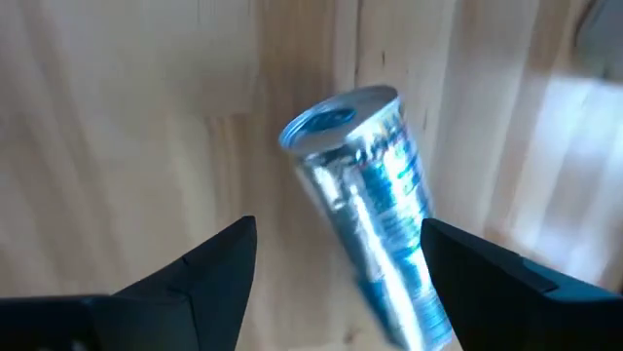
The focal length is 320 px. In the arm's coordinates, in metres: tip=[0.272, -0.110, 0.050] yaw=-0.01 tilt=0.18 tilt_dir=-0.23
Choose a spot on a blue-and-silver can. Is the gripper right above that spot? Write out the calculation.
Blue-and-silver can: at (375, 204)
Where the gripper would land: (317, 166)
Error right in the picture ≈ 0.012 m
Error up in the picture ≈ 0.005 m (measured in the arm's xy plane; from this camera angle, the point appears below the landing spot)
Picture right, in the arm's axes = (cos(yaw), sin(yaw)) = (cos(-0.01), sin(-0.01)) = (1.000, -0.010)
Picture up, in the arm's axes = (-sin(yaw), cos(yaw)) = (0.010, 1.000)
Move = error right × picture right + error up × picture up = 0.012 × (1.000, -0.010) + 0.005 × (0.010, 1.000) = (0.012, 0.005) m
Target = tip + move = (0.272, -0.110) + (0.012, 0.005) = (0.284, -0.105) m
Length of the move = √(0.012² + 0.005²) = 0.013 m
Lined up (within 0.02 m)? 0.013 < 0.02, so yes
